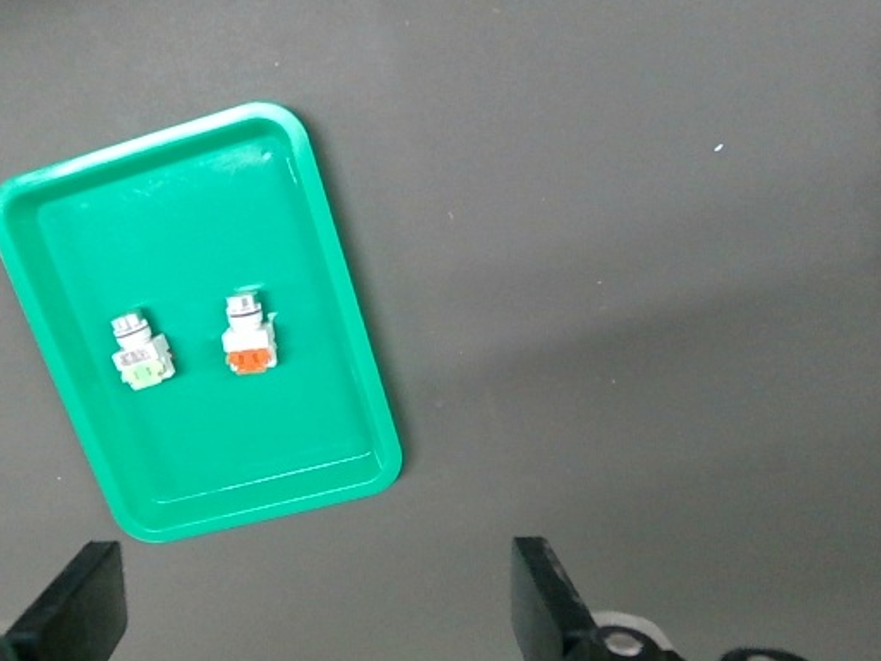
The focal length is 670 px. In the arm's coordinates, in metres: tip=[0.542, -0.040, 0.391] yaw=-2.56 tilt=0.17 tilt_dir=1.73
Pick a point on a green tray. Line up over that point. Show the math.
Green tray: pixel (160, 222)
Spot straight below the gripper: (383, 290)
Gap right in the picture ~ -0.181 m
Gap up in the picture ~ 0.060 m
Picture right, in the arm's axes = (cos(yaw), sin(yaw)) = (cos(-2.56), sin(-2.56)) = (-0.836, -0.549)
Picture up, in the arm's axes = (-sin(yaw), cos(yaw)) = (0.549, -0.836)
Move = gap right * picture right + gap up * picture up = -0.181 * (-0.836, -0.549) + 0.060 * (0.549, -0.836) = (0.184, 0.049) m
Goal = tip + move = (0.542, -0.040) + (0.184, 0.049) = (0.726, 0.009) m
Length of the move = sqrt(0.184**2 + 0.049**2) = 0.190 m
Lined up before the move (within 0.02 m)? 0.190 >= 0.02, so no
